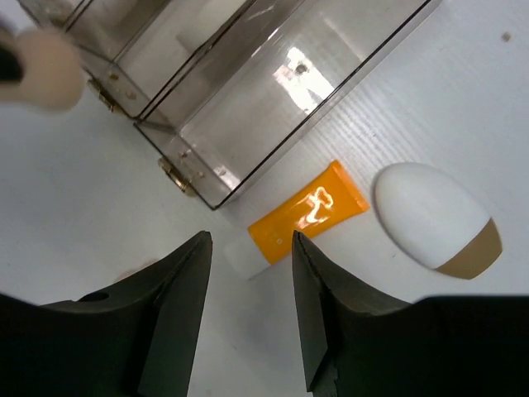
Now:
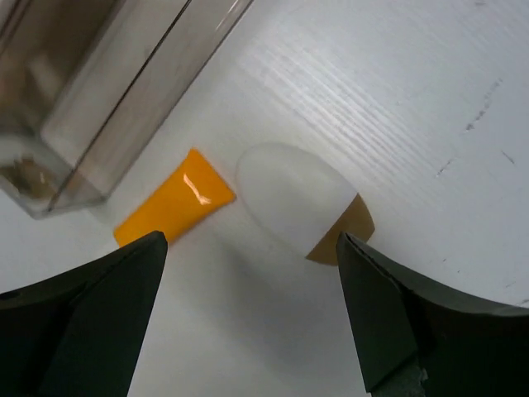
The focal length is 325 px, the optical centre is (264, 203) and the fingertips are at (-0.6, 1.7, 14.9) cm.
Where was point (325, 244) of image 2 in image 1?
[458, 259]
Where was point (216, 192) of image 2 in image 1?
[350, 202]
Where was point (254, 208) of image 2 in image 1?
[386, 220]
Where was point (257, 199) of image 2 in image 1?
[390, 212]
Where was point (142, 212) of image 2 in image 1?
[276, 215]
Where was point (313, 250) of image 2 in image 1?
[445, 263]
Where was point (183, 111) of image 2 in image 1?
[327, 125]
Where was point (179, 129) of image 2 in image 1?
[319, 141]
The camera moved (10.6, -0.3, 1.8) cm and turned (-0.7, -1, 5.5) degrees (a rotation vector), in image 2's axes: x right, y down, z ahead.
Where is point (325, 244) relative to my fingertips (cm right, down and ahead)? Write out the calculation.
Same point in image 1: (458, 259)
Lens distortion: small
With the camera's turn undone = (458, 259) rotated by (0.7, 1, -5.5) degrees = (470, 236)
Disparity in x = 470 − 325 = 145 px
Pixels from centre = 470 − 264 = 206 px
Depth = (focal length × move right − pixels from centre × move ahead) / disparity = (325 × 10.6 − 206 × 1.8) / 145 = (3445 − 370.8) / 145 = 3074.2 / 145 = 21.2 cm
Right of the camera = (x − centre x) × depth / focal length = (325 − 264) × 21.2 / 325 = 4.0 cm
Down from the camera = (y − centre y) × depth / focal length = (244 − 203) × 21.2 / 325 = 2.7 cm
From the fingertips = (right, down, depth) − fingertips = (4.0, 2.7, 21.2) − (-0.6, 1.7, 14.9) = (4.6, 1.0, 6.3) cm
If I closed now, would that point be between the fingertips? no
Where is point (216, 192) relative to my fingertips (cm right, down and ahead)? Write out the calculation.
Same point in image 1: (350, 202)
Lens distortion: small
With the camera's turn undone = (350, 202) rotated by (0.7, 1, -5.5) degrees = (355, 189)
Disparity in x = 355 − 216 = 139 px
Pixels from centre = 355 − 264 = 91 px
Depth = (focal length × move right − pixels from centre × move ahead) / disparity = (325 × 10.6 − 91 × 1.8) / 139 = (3445 − 163.8) / 139 = 3281.2 / 139 = 23.6 cm
Right of the camera = (x − centre x) × depth / focal length = (216 − 264) × 23.6 / 325 = -3.5 cm
Down from the camera = (y − centre y) × depth / focal length = (192 − 203) × 23.6 / 325 = -0.8 cm
From the fingertips = (right, down, depth) − fingertips = (-3.5, -0.8, 23.6) − (-0.6, 1.7, 14.9) = (-2.9, -2.5, 8.7) cm
If I closed now, would that point be between the fingertips? no
